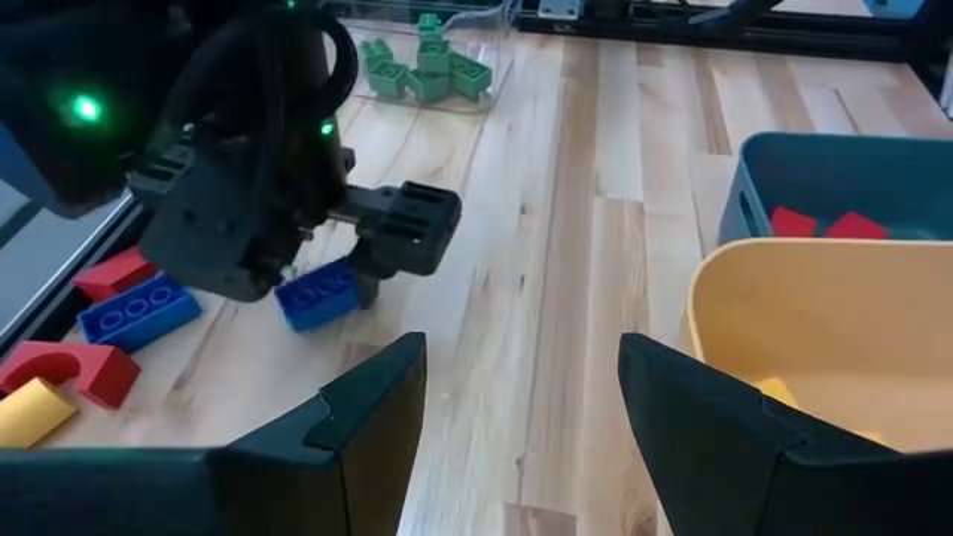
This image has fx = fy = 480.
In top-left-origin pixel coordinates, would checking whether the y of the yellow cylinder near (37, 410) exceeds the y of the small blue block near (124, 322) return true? yes
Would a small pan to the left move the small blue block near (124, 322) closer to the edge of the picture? no
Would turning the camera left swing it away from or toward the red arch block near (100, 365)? toward
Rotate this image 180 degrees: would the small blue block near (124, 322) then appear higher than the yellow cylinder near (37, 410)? no
